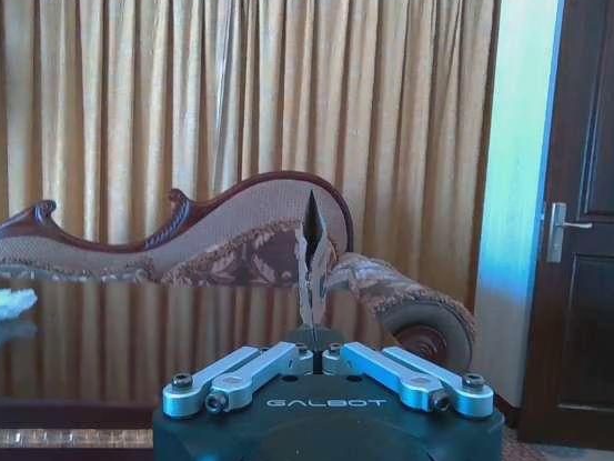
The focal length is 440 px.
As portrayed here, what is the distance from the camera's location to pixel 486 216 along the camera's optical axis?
224.7 centimetres

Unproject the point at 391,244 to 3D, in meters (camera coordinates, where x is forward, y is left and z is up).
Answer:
(2.659, -0.511, -0.088)

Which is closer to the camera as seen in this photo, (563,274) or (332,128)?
(563,274)

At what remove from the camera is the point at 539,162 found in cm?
182.4

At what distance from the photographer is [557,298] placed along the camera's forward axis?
1.77 meters

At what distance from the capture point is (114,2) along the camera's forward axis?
90.42 inches

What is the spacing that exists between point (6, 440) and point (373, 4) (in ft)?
8.81

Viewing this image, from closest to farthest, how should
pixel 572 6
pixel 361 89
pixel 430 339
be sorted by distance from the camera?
pixel 430 339 → pixel 572 6 → pixel 361 89

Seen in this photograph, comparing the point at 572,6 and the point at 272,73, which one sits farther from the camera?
the point at 272,73

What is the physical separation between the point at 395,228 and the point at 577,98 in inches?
46.42

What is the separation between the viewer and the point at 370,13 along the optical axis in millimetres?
2510

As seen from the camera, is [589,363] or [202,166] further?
[202,166]

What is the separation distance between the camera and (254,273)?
66.37 inches

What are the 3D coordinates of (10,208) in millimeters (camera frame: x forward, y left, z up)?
(2325, 1638, 123)

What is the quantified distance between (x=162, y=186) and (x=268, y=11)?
3.749ft

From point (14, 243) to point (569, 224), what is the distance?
7.430 ft

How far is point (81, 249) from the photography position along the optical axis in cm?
185.2

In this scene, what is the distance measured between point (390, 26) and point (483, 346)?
1839 millimetres

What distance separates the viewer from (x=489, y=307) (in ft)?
7.10

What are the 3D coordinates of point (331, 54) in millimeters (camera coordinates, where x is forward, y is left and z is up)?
(2514, -140, 1009)

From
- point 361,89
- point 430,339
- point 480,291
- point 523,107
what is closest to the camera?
point 430,339

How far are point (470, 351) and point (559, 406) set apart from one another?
3.026 feet

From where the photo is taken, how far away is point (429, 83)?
8.495ft
